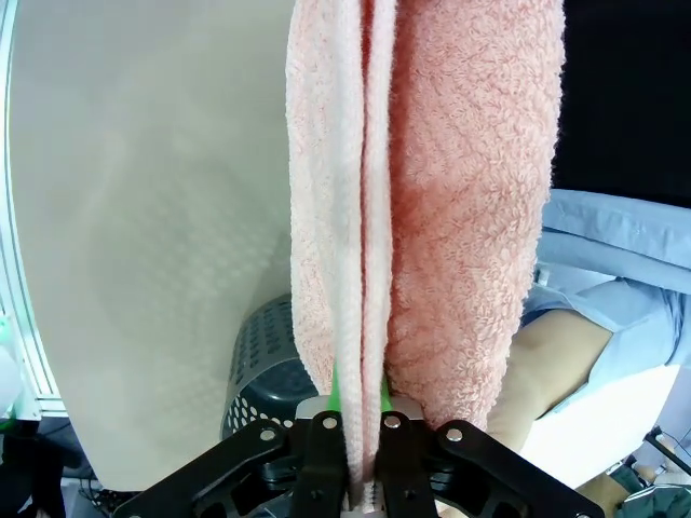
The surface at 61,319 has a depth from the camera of 0.439 m.
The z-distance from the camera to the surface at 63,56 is 0.345 m.
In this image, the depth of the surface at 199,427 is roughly 0.546 m.
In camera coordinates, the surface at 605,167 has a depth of 0.310 m.
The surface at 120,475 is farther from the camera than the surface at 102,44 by 0.173 m.
